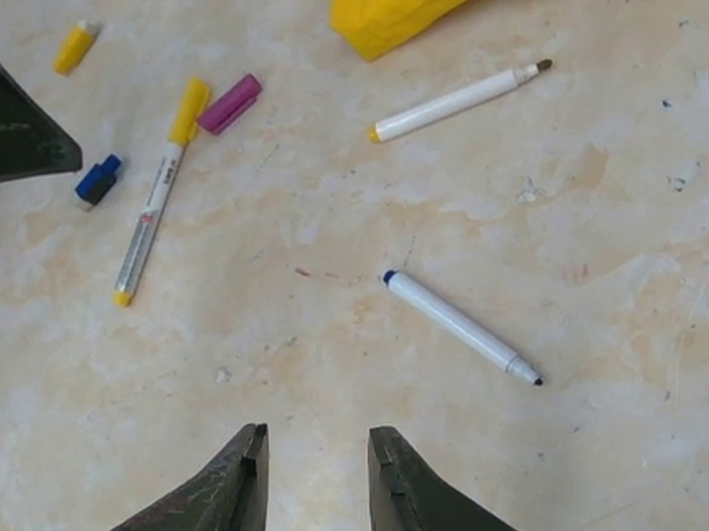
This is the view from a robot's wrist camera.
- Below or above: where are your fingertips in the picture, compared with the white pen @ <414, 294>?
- The fingertips appear below the white pen @ <414, 294> in the picture.
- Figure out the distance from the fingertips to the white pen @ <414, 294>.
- The gap is 147 mm.
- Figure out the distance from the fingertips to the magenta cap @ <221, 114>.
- The gap is 272 mm.
